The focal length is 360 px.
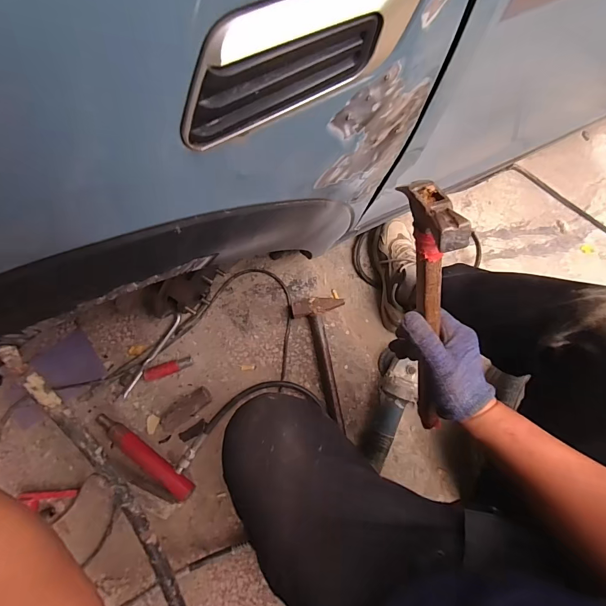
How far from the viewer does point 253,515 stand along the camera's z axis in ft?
1.55

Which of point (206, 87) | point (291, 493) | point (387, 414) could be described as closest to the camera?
point (206, 87)

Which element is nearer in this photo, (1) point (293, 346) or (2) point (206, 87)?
(2) point (206, 87)

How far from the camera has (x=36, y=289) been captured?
314mm

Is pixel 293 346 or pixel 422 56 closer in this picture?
pixel 422 56

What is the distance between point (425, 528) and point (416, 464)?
1.342 ft

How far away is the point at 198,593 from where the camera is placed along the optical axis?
74.8 centimetres

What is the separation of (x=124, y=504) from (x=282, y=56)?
0.53m

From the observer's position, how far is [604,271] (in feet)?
3.13

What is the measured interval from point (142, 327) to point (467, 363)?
74.2 centimetres

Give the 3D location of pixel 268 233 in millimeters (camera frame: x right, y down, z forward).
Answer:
(-44, -88, 443)

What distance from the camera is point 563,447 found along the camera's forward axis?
0.36 meters

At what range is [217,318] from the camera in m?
0.87

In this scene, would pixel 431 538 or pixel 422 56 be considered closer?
pixel 422 56

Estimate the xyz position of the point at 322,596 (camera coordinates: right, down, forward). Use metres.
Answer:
(0.022, 0.333, 0.411)

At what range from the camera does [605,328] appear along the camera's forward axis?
0.38 m

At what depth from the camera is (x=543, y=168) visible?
42.46 inches

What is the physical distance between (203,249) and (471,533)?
42.2 cm

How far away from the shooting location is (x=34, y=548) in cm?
25.3

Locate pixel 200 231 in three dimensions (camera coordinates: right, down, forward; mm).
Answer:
(-102, -72, 353)

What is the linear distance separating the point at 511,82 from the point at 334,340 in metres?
0.81

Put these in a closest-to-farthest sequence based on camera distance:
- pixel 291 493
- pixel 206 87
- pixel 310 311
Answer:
1. pixel 206 87
2. pixel 291 493
3. pixel 310 311

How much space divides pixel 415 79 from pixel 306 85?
112 mm
